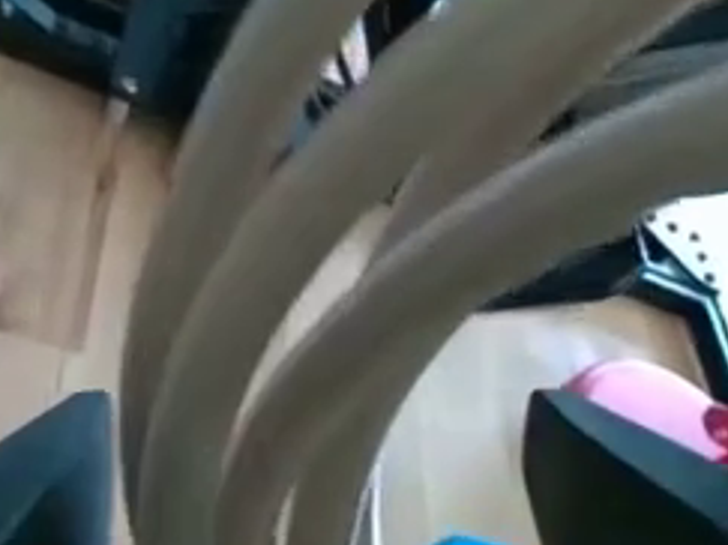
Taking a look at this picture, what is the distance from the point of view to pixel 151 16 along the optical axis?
22.06 inches

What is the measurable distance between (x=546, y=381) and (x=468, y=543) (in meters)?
0.22

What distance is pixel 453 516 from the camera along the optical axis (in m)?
0.48

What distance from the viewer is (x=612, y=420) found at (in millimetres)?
101

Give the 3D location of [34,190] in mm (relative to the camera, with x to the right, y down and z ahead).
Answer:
(-167, -42, 474)

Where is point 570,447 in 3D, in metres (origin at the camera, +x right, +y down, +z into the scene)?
(0.020, 0.017, 0.097)

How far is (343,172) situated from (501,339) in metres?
0.53

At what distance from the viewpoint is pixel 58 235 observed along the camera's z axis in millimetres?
464

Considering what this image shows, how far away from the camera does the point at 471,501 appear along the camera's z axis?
49.7 centimetres

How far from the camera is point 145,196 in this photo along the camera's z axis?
1.681 feet

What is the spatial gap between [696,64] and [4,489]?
0.09m

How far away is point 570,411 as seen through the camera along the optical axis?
102 mm

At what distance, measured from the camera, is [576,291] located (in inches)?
5.42

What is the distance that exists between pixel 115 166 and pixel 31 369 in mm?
146
